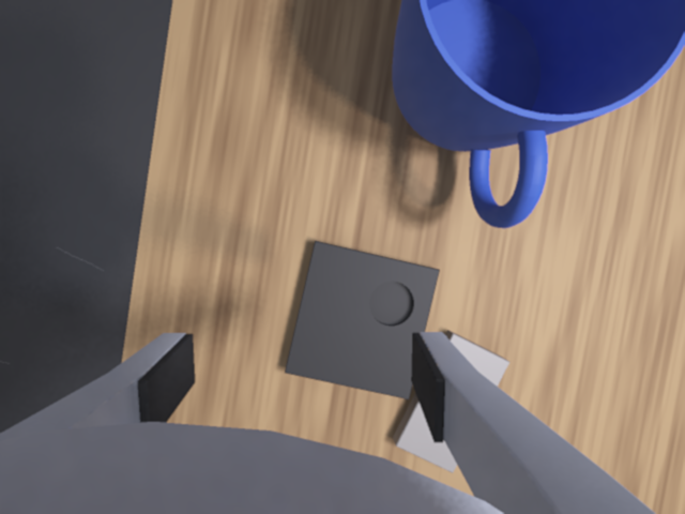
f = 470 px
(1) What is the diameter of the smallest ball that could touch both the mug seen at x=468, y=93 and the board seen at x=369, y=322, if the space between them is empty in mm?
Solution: 39 mm
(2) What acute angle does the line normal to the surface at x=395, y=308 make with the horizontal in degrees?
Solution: 90 deg
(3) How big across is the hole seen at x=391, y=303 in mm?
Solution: 24 mm
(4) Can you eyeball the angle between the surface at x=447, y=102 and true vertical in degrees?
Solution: 2 deg
